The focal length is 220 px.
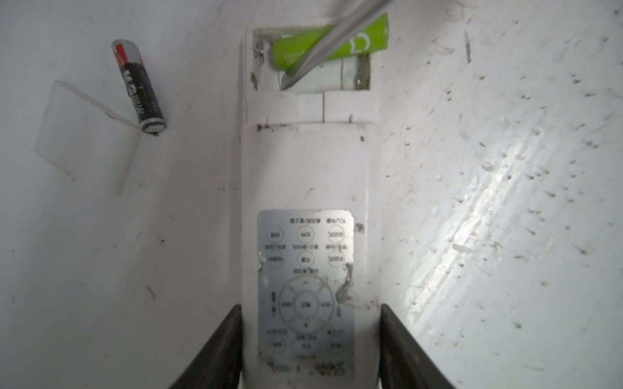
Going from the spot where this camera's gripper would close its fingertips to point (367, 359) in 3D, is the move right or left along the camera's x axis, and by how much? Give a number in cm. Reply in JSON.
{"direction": "right", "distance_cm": 2.2}

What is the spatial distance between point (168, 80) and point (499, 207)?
0.526 feet

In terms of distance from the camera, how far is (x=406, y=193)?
93 millimetres

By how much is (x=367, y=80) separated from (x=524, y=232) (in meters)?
0.084

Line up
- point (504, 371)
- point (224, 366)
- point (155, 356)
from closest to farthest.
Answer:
point (224, 366) → point (504, 371) → point (155, 356)

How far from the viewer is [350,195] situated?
79 mm

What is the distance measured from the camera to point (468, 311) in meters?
0.092

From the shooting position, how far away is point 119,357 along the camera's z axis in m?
0.128

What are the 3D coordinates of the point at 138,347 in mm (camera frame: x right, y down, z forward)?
(-98, 84, 125)

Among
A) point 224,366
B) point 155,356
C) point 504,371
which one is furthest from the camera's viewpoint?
point 155,356

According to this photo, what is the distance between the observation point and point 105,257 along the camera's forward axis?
12.5cm

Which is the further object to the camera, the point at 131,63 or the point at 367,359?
the point at 131,63

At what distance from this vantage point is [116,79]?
117mm

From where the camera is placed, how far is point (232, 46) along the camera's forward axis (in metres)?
0.103

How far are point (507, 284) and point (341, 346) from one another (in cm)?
7.2

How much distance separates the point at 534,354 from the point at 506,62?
0.109 metres

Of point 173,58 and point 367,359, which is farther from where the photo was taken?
point 173,58

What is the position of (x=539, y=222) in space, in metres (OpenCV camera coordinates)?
(0.090, 0.012, 0.086)

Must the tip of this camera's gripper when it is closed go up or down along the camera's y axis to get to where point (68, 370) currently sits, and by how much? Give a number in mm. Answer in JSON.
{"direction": "down", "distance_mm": 54}

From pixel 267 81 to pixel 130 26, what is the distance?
3.42 inches

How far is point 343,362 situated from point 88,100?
168 millimetres

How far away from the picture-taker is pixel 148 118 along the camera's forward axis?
0.105m

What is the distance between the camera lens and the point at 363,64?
84mm

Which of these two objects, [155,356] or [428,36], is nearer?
[428,36]

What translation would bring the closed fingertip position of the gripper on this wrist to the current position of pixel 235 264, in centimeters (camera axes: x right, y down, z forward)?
(-3.7, -1.6, 1.7)

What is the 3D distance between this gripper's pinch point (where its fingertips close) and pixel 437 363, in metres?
0.060

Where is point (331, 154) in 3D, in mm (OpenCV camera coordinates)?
(8, -12, 80)
